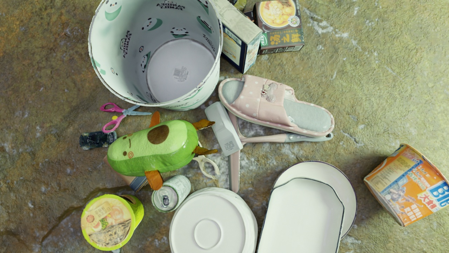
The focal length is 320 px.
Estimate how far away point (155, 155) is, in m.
0.636
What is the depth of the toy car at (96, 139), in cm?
76.8
